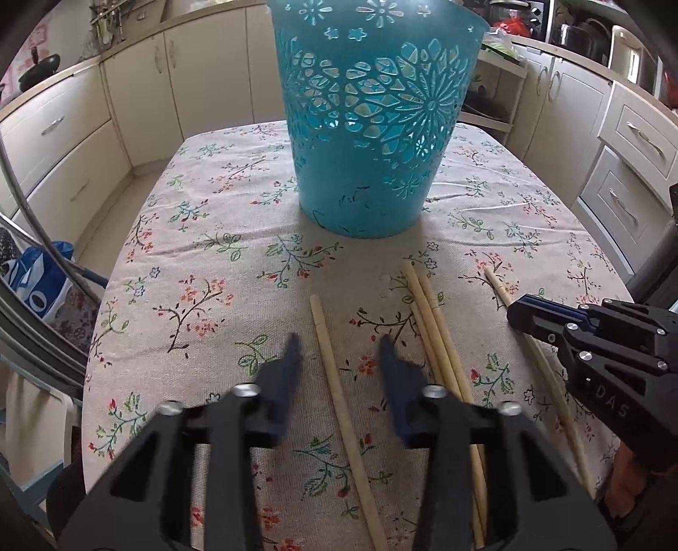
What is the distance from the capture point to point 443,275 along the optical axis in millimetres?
166

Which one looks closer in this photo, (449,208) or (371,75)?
(371,75)

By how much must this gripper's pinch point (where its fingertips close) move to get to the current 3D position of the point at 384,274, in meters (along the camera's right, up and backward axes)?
(0.030, 0.036, -0.034)

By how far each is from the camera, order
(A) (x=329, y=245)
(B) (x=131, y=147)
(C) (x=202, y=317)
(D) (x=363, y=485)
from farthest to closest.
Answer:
(B) (x=131, y=147), (A) (x=329, y=245), (C) (x=202, y=317), (D) (x=363, y=485)

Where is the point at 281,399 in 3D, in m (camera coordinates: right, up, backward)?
(-0.018, -0.041, -0.078)

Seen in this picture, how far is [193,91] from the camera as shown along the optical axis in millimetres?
802

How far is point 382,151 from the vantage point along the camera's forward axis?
12.6 centimetres

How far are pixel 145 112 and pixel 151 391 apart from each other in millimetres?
1357

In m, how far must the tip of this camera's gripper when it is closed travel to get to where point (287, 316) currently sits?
0.032

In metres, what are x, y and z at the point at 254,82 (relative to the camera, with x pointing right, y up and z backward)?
(-0.346, 0.812, -0.838)

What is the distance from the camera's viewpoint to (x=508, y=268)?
0.565ft

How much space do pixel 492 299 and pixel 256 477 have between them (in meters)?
0.173

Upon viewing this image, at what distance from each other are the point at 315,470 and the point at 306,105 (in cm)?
17.9

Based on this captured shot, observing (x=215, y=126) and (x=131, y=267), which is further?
(x=215, y=126)

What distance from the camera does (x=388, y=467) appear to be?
0.305 feet

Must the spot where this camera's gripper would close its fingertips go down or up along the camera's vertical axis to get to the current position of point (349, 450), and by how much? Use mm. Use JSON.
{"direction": "down", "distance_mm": 43}

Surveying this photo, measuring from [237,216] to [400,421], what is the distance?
182mm

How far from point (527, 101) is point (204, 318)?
4.094 feet

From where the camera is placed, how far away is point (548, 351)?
0.127 m

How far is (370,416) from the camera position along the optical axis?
0.109m

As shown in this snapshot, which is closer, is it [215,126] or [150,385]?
[150,385]

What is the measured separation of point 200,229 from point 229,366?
4.56 inches

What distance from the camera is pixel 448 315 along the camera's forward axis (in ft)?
0.478

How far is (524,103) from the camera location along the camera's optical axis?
687mm

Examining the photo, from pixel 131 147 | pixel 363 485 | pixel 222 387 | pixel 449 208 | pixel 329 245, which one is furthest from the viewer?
pixel 131 147

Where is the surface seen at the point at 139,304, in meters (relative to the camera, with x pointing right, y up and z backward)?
(-0.131, -0.019, -0.136)

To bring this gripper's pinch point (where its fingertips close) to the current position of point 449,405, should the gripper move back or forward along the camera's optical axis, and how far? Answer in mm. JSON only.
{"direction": "back", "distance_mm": 60}
